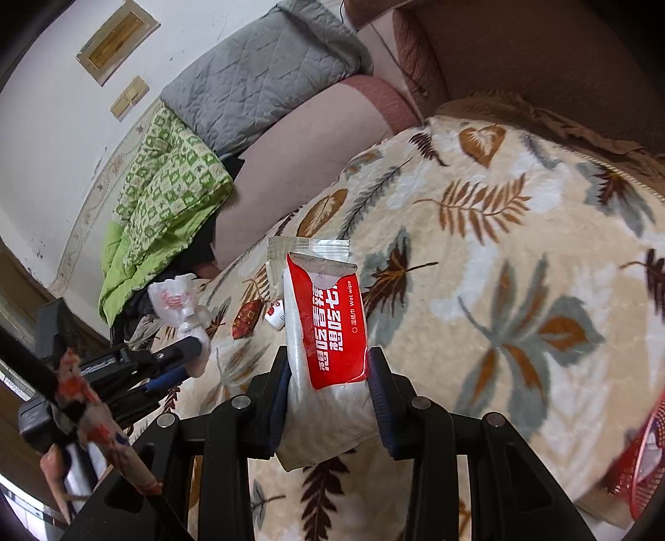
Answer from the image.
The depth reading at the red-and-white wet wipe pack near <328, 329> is 111 mm.
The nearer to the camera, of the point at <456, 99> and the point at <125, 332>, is the point at <456, 99>.
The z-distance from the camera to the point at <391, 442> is 63 mm.
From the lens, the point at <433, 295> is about 250 mm away.
